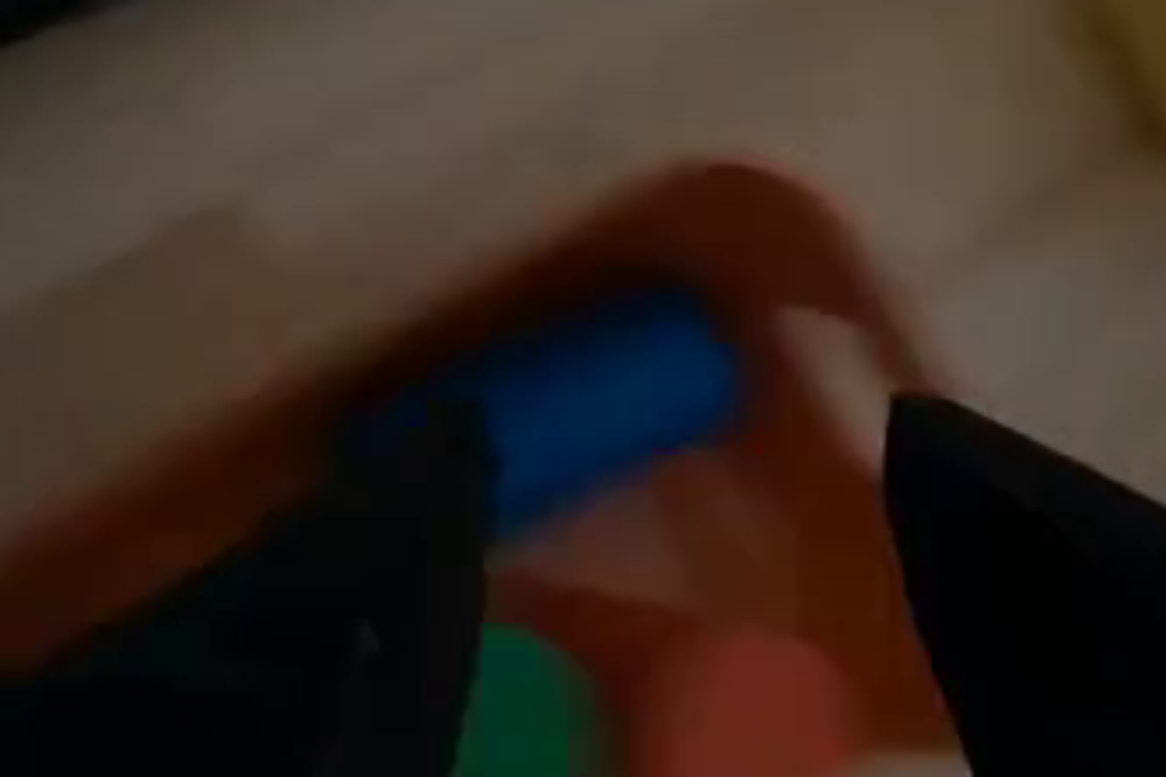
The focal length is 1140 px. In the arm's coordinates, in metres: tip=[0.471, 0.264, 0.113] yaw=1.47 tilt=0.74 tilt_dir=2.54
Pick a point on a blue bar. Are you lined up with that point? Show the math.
Blue bar: pixel (604, 393)
Where the gripper would land, going straight down: (435, 514)
Offset right in the picture ≈ 0.018 m
Offset up in the picture ≈ 0.018 m
Picture right, in the arm's axes = (cos(yaw), sin(yaw)) = (cos(1.47), sin(1.47)) = (0.101, 0.995)
Picture up, in the arm's axes = (-sin(yaw), cos(yaw)) = (-0.995, 0.101)
Move = offset right × picture right + offset up × picture up = 0.018 × (0.101, 0.995) + 0.018 × (-0.995, 0.101) = (-0.016, 0.020) m
New position = tip + move = (0.471, 0.264) + (-0.016, 0.020) = (0.455, 0.284) m
Distance to move = √((-0.016)² + 0.020²) = 0.026 m
Lined up (within 0.02 m)? 0.026 ≥ 0.02, so no
